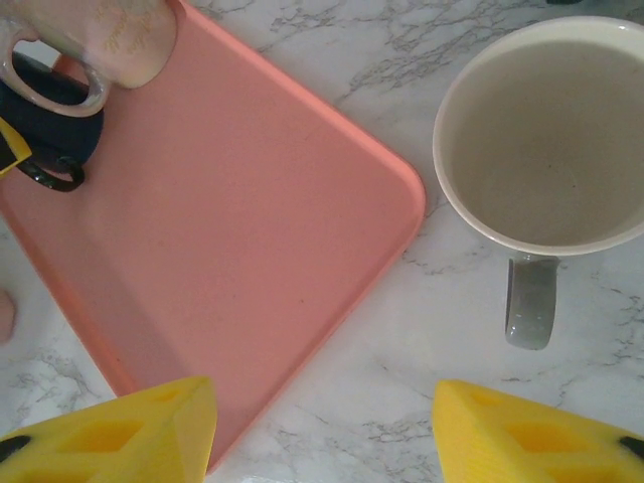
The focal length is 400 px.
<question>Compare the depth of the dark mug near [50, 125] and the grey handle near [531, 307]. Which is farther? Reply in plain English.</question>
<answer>Depth comparison of the dark mug near [50, 125] and the grey handle near [531, 307]: the farther is the dark mug.</answer>
